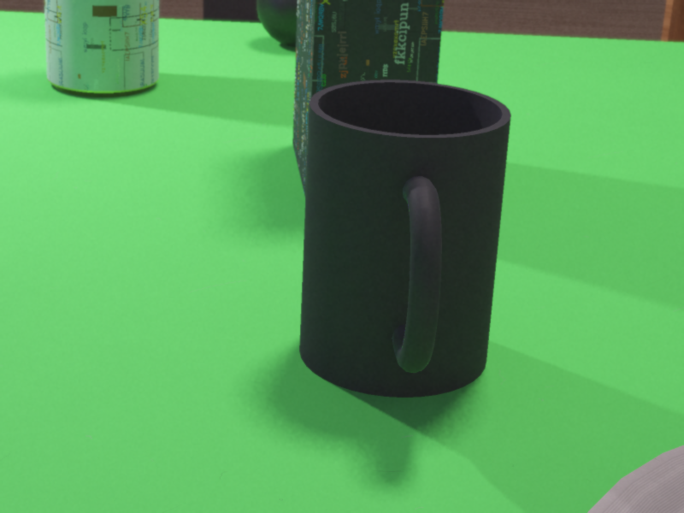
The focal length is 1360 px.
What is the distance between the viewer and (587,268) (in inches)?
23.07

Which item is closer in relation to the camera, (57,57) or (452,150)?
(452,150)

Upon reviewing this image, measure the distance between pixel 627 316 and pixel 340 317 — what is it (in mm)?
137

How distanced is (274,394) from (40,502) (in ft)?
0.32

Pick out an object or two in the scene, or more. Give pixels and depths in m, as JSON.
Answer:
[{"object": "mug", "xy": [375, 235], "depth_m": 0.448}]

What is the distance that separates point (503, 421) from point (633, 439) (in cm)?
4.3

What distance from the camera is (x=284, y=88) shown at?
32.51 inches

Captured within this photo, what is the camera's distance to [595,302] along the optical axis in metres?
0.55

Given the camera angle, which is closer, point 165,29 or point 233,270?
point 233,270

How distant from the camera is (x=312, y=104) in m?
0.46

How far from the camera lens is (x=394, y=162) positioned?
437mm

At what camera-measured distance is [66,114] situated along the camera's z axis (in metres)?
0.76

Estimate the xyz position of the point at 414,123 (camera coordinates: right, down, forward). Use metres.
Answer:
(0.027, -0.049, 0.500)

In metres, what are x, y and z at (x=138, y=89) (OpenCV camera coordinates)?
(-0.119, -0.098, 0.794)

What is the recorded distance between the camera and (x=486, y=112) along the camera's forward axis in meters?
0.48

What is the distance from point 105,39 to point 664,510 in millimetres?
493

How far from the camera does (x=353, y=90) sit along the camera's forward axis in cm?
48.9
